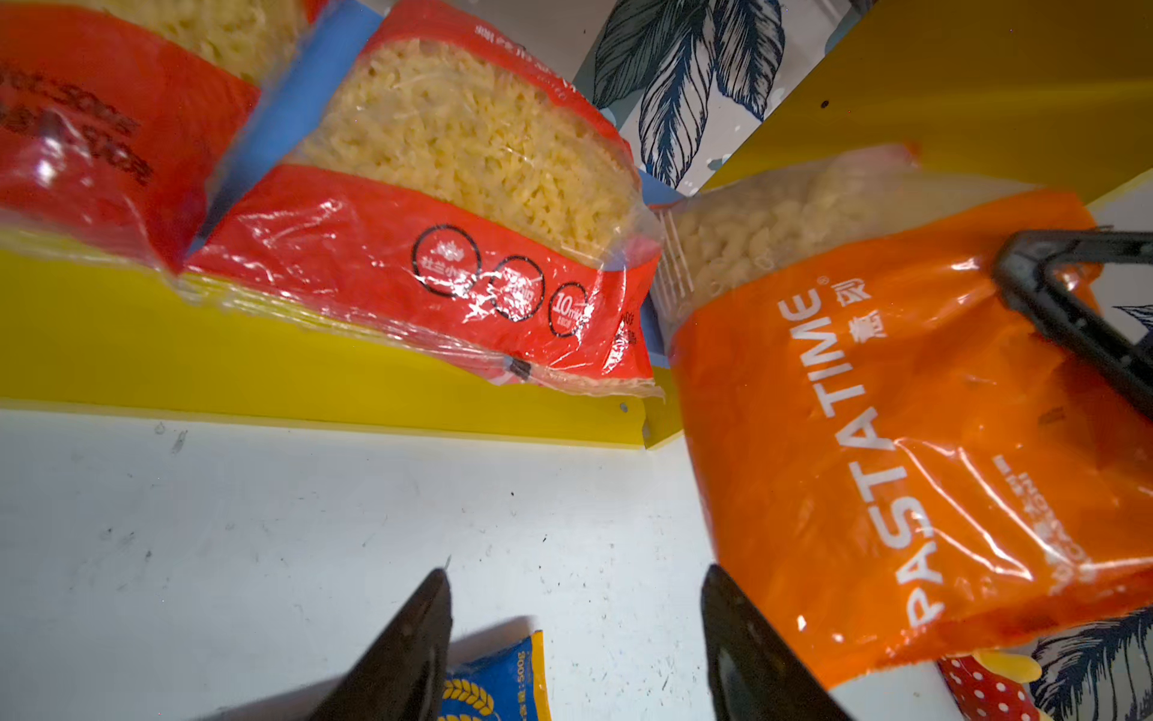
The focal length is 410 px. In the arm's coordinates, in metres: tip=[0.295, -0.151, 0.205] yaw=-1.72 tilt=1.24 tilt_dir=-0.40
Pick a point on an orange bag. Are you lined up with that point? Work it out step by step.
Orange bag: pixel (922, 464)
Where the gripper would land if it went straight down: (371, 653)
Gap right in the image: about 0.118 m
Gap up in the image: about 0.040 m
Image right, in the arm's axes = (cos(yaw), sin(yaw)) = (cos(-1.72), sin(-1.72)) = (-0.149, -0.989)
Image up, in the arm's axes = (-sin(yaw), cos(yaw)) = (0.989, -0.149)
Move = gap right * image right + gap up * image up = 0.118 * (-0.149, -0.989) + 0.040 * (0.989, -0.149) = (0.022, -0.123) m
Target = tip + move = (0.295, -0.151) + (0.022, -0.123) = (0.317, -0.274) m
Length of the move = sqrt(0.022^2 + (-0.123)^2) = 0.125 m
Lined up (within 0.02 m)? 0.125 >= 0.02, so no
